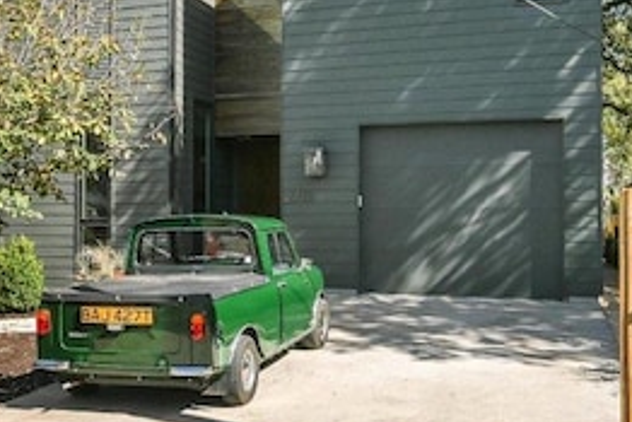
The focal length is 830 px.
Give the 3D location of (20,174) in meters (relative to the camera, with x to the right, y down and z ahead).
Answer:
(-2.56, -0.31, 6.95)

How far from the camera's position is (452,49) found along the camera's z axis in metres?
12.3

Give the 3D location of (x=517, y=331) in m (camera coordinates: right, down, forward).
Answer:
(2.22, 1.34, 9.40)

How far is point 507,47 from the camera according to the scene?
12.0 meters

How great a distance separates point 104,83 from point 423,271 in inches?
242

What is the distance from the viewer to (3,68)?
6.39m

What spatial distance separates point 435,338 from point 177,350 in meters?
4.11

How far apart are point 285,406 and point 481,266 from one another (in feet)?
21.8

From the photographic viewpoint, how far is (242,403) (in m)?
6.06

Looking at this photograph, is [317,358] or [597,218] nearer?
[317,358]

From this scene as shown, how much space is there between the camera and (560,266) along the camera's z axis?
1179 centimetres

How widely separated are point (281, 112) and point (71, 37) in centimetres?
691

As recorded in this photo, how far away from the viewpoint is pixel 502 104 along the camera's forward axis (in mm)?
11957

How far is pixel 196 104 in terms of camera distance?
14.2m

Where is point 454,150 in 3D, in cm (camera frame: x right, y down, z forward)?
(201, -89, 1232)

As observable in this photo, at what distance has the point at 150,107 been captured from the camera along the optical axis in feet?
42.8

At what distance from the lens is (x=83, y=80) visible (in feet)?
23.1

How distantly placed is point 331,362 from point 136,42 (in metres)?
6.02

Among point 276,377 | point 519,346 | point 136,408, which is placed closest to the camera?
point 136,408

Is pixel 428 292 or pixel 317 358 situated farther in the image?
pixel 428 292

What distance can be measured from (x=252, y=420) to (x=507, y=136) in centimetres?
757

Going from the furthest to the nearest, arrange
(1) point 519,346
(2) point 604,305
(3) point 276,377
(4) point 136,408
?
1. (2) point 604,305
2. (1) point 519,346
3. (3) point 276,377
4. (4) point 136,408

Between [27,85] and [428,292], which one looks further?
[428,292]
